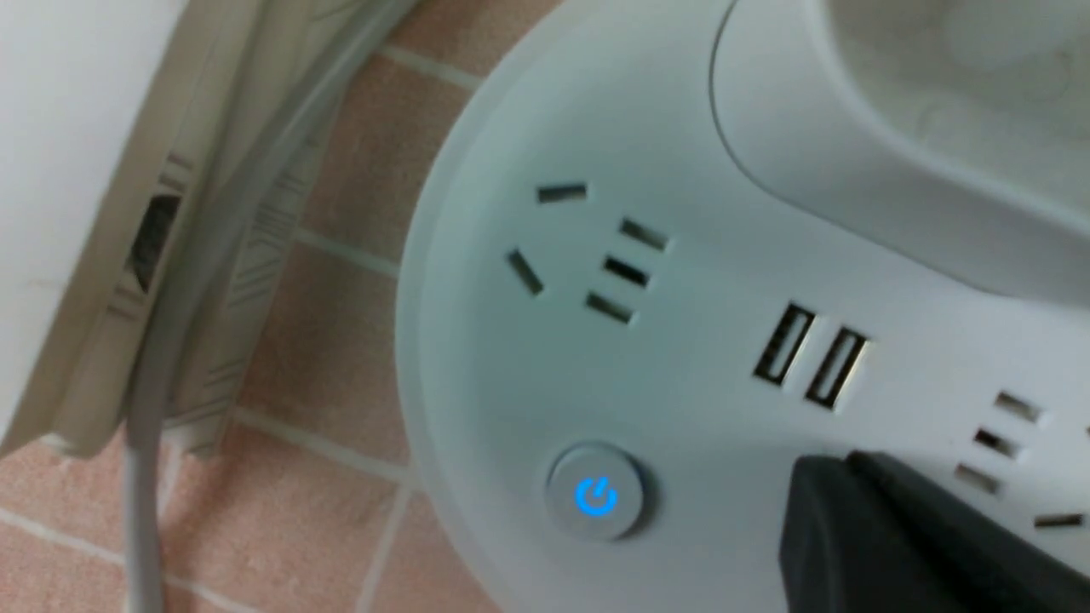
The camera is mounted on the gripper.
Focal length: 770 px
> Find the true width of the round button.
15 mm
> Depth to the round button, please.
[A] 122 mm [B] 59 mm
[A] 122 mm
